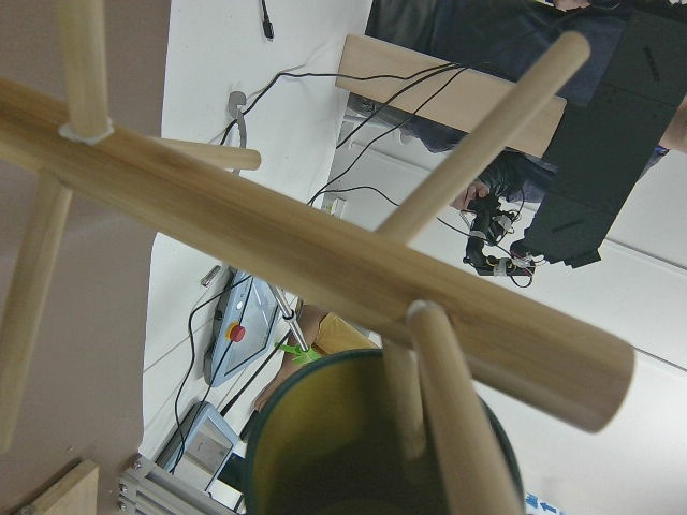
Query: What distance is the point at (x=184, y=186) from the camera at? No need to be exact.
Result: 13 cm.
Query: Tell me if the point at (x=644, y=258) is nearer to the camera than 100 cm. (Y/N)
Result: N.
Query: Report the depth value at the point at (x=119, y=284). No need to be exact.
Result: 41 cm.
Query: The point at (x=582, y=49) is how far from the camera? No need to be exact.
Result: 14 cm.
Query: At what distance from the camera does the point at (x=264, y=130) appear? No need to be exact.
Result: 75 cm.
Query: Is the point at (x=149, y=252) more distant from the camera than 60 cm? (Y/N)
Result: N.
